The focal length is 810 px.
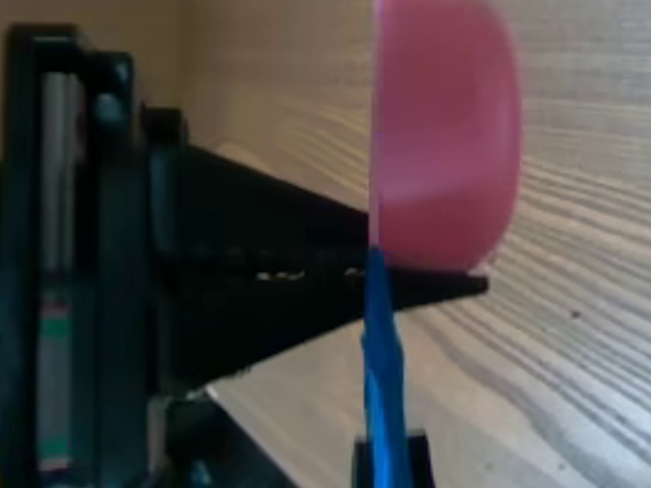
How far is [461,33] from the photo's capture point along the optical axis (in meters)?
0.168

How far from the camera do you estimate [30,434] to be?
0.155 m

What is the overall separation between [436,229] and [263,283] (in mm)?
38

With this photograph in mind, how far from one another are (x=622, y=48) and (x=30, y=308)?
26.5cm

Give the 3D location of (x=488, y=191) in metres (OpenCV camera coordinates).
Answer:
(0.035, -0.011, 0.169)

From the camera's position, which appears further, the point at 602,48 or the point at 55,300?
the point at 602,48

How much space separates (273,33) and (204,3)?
15.1cm

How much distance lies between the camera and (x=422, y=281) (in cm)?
17.7

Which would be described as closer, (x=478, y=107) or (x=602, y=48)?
(x=478, y=107)

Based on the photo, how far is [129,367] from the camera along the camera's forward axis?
0.157 metres

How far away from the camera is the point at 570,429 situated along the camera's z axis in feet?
1.214

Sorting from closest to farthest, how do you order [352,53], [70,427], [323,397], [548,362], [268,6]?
[70,427] → [548,362] → [352,53] → [323,397] → [268,6]

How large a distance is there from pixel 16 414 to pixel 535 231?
27.8cm

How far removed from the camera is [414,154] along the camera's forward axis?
165 mm

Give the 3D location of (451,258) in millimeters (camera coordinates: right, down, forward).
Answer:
(28, 3, 174)

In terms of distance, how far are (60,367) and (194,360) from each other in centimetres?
2.4

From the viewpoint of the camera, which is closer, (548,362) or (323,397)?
(548,362)

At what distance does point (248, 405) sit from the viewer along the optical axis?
2.318 ft

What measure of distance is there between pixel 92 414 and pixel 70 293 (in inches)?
0.90

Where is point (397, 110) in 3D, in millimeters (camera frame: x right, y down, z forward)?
(15, -27, 164)

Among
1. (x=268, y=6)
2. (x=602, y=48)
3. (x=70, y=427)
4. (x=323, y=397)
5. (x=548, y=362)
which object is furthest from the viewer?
(x=268, y=6)

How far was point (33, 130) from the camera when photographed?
0.537ft

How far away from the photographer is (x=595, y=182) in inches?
13.60
